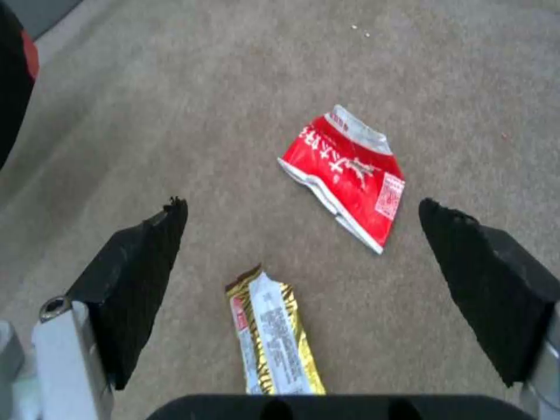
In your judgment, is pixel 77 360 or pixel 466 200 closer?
pixel 77 360

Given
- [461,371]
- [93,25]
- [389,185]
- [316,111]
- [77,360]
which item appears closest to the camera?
[77,360]

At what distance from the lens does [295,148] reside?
0.39 meters

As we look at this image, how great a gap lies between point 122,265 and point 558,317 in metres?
0.11

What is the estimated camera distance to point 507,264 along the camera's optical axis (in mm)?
80

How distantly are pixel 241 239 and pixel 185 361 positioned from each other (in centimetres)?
12.4

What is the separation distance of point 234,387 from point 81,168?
0.37 meters

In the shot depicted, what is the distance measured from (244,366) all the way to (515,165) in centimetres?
38.5

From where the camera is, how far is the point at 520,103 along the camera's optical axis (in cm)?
40.3

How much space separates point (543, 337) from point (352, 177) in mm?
294

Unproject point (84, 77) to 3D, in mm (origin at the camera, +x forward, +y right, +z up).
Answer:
(555, -385, 196)

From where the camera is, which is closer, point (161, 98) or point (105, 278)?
point (105, 278)

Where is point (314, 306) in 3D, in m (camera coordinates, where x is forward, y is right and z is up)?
(0.320, 0.038, -0.081)

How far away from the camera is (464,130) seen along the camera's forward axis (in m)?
0.40

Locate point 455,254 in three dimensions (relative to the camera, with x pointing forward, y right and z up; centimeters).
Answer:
(10.1, 6.3, -1.2)

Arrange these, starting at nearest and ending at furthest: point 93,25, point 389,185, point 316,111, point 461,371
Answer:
point 461,371, point 389,185, point 316,111, point 93,25

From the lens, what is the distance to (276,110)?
45.6cm

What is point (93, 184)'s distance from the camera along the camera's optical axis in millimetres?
435

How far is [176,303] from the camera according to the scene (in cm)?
33.9

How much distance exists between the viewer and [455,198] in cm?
35.4

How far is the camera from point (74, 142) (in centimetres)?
48.0

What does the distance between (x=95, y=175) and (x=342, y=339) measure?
408mm

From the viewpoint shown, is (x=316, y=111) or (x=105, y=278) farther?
(x=316, y=111)
